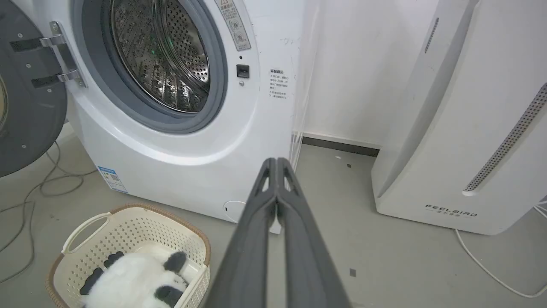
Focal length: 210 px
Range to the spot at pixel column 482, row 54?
370 millimeters
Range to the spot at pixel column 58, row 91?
447 millimeters
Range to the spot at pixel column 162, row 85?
589 millimeters
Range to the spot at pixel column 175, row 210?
686 millimeters
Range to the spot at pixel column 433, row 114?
496 millimeters
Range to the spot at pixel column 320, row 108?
906 millimeters
